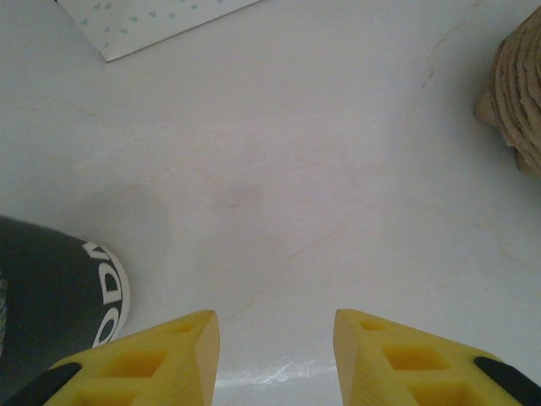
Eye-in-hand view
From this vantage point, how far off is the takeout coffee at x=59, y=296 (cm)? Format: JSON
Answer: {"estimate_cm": 11.0}
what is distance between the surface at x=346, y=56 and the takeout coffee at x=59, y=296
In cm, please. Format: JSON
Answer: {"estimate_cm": 18.6}
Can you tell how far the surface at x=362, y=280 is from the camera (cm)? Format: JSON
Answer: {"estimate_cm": 19.6}
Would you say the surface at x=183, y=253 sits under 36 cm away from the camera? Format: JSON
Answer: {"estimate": true}
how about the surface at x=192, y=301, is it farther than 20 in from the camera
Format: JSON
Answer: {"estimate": false}
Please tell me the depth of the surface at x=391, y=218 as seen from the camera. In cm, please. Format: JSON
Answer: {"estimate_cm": 19.8}
